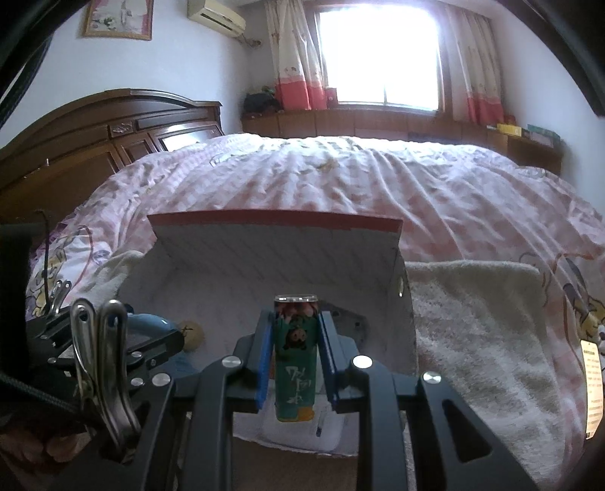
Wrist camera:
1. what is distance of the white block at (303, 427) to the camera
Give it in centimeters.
12cm.
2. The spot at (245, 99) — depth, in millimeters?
2032mm.
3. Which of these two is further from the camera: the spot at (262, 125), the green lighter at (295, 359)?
The spot at (262, 125).
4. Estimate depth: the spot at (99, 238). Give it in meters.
0.42m.
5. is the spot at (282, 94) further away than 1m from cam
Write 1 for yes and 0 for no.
1
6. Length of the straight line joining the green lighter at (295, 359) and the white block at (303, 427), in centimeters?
6cm.
